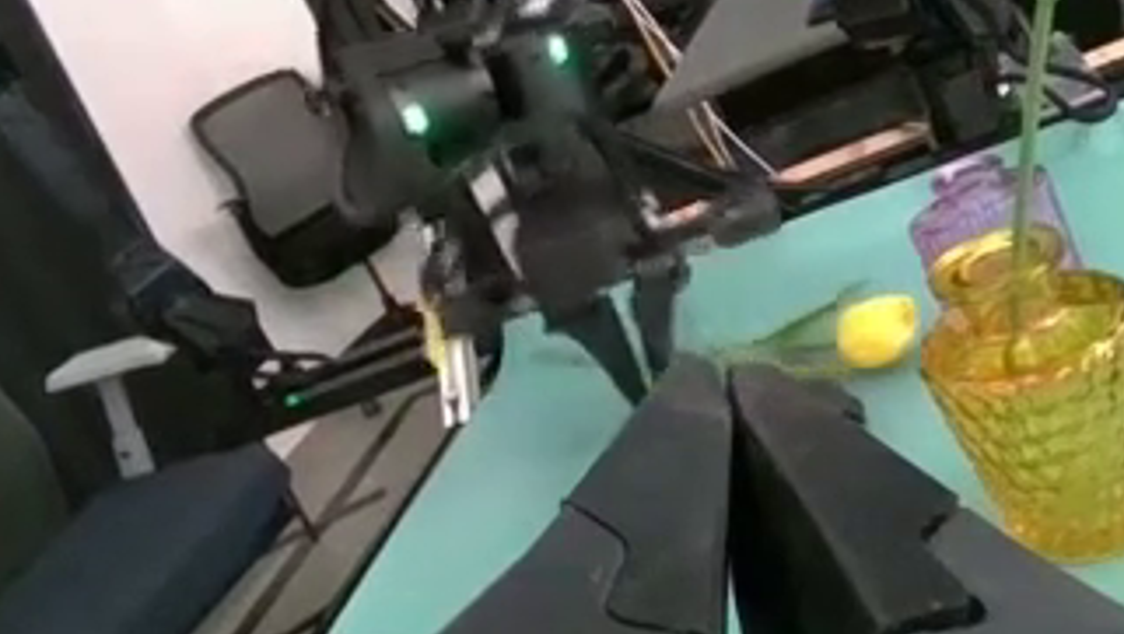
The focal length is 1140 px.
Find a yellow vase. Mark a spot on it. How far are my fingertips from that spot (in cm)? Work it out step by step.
Where the fingertips would meet: pixel (743, 405), depth ≈ 10.9 cm
Yellow vase: pixel (1038, 348), depth ≈ 36.4 cm
Forward = object depth - fingertip depth = 36.4 - 10.9 = 25.5 cm
Right of the fingertips ≈ 11.9 cm
Down from the fingertips ≈ 2.5 cm
Straight-line distance = √(forward² + right² + down²) = √(25.5² + 11.9² + 2.5²) = 28.3 cm
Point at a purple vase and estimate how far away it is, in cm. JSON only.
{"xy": [975, 183], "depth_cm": 51.2}
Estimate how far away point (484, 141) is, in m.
0.521
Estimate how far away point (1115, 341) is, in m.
0.353
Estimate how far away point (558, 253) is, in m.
0.535
